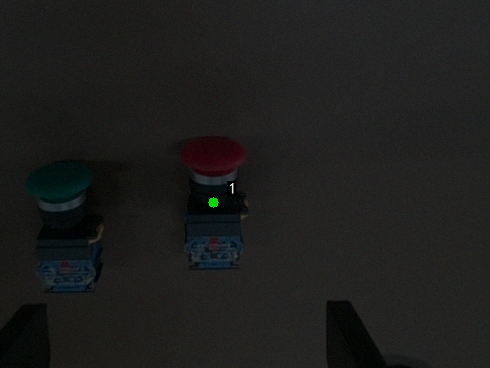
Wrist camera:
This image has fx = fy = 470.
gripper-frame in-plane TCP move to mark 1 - right by 1 centimeter, then up by 1 centimeter
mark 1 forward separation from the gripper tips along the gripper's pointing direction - 12 centimeters
